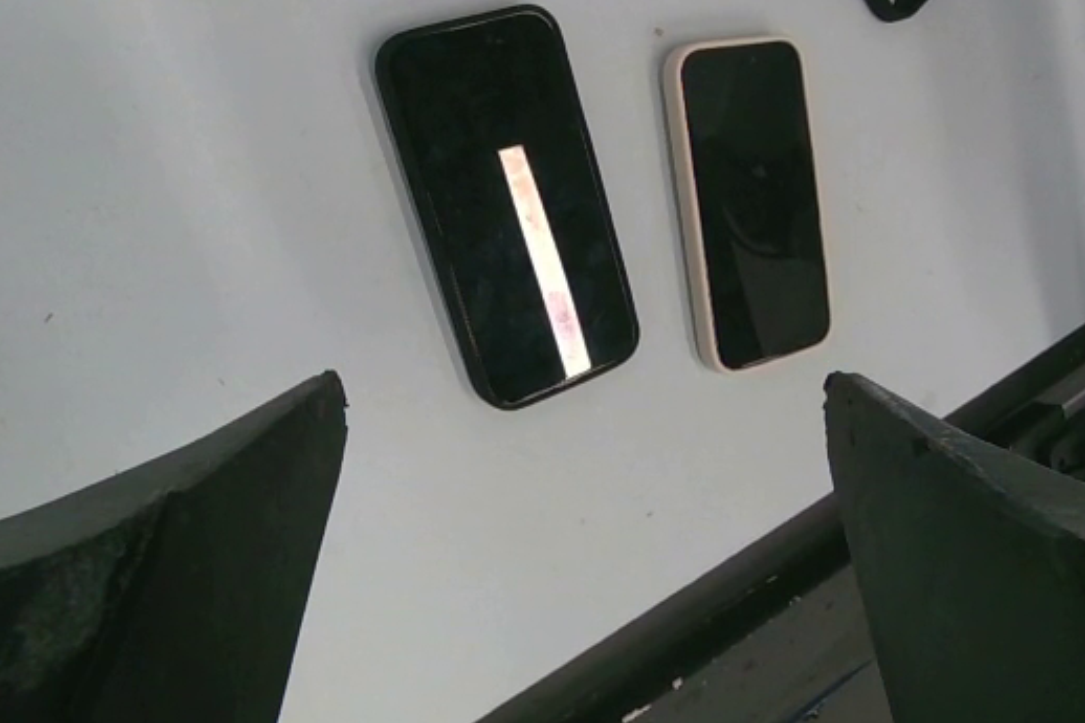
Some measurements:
I'm about to grab the black phone @ (505, 204). How wide is it? Answer: roughly 7.6cm
How much does the black phone @ (505, 204) measure along its longest side? Answer: roughly 15.0cm
Give me the range from the camera to the pale-rimmed phone @ (750, 200). Answer: roughly 37.5cm
What's the distance to the black phone @ (505, 204) from the camera position? Answer: roughly 31.9cm
